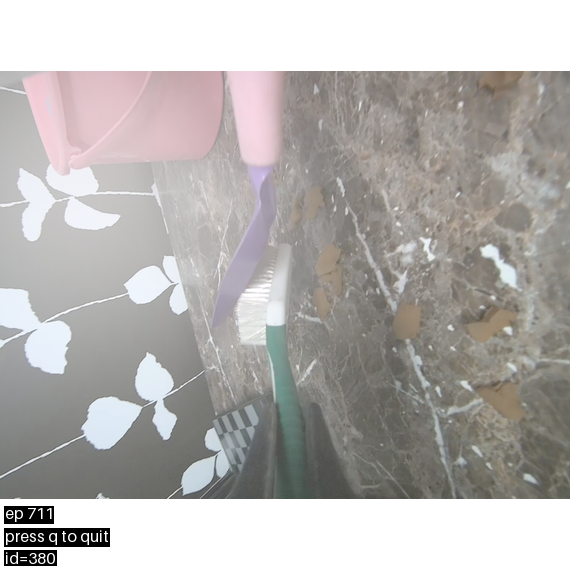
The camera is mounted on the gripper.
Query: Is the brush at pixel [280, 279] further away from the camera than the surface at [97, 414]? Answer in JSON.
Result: {"answer": false}
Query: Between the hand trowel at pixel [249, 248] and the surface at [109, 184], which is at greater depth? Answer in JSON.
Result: {"answer": "surface at [109, 184]"}
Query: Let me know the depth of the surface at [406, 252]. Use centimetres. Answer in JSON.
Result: {"answer_cm": 19.8}
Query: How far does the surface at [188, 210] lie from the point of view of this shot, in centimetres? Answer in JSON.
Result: {"answer_cm": 45.4}
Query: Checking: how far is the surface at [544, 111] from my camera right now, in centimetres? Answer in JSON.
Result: {"answer_cm": 12.8}
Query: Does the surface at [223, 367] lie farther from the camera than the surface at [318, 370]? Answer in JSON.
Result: {"answer": true}
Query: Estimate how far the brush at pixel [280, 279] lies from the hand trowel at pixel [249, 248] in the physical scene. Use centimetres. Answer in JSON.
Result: {"answer_cm": 3.4}
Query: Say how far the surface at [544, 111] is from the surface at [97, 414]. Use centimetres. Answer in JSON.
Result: {"answer_cm": 71.0}
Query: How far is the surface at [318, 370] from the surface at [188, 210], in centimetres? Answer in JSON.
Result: {"answer_cm": 35.7}
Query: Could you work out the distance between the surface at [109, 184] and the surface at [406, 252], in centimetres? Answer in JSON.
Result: {"answer_cm": 59.8}
